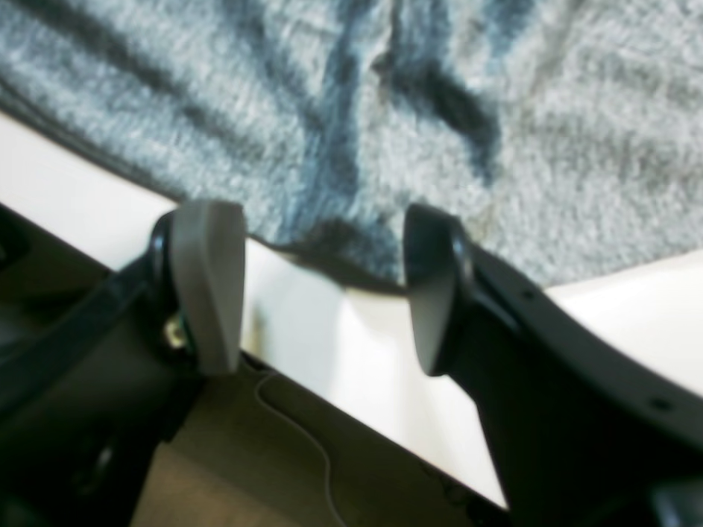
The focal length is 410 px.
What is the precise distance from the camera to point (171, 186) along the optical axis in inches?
5.80

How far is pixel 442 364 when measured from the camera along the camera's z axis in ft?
0.303

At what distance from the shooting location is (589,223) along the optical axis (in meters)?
0.157

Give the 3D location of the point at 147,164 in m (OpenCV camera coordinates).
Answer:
(-0.074, -0.036, 0.144)

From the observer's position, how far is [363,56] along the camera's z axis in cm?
14.7

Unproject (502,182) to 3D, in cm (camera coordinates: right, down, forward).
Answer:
(5.5, -3.0, 15.3)

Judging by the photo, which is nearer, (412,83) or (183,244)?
(183,244)

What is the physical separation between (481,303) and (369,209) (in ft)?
0.251

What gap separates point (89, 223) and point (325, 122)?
0.321 ft

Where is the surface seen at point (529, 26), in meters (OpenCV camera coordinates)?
(0.064, -0.086, 0.151)

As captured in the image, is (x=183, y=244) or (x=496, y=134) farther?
(x=496, y=134)

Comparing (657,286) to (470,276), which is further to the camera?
(657,286)

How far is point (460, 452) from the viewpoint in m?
0.164

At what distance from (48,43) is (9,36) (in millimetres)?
15

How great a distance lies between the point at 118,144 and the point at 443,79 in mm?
120

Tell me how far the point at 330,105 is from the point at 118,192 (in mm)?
87

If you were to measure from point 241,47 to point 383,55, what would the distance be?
5.1cm

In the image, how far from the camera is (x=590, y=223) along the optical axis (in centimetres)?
15.7

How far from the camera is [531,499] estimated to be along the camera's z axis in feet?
0.241

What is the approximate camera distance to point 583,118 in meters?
0.155

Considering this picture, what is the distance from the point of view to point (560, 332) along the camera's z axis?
69mm
